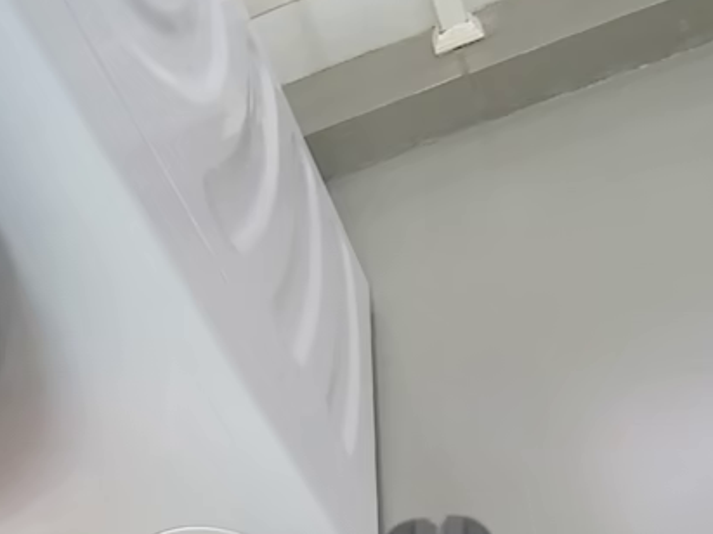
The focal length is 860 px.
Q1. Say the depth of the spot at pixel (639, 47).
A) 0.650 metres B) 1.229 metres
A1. B

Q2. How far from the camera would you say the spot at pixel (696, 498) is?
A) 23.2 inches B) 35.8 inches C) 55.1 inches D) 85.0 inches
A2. A

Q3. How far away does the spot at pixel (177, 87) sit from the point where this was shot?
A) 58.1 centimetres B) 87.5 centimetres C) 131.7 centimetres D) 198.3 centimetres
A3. A

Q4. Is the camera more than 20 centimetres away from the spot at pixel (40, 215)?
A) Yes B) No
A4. A

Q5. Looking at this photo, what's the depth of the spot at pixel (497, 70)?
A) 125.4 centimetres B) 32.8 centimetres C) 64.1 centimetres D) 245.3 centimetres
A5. A

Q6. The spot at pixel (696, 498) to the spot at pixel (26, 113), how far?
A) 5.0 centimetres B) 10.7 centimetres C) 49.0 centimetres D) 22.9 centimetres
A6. C

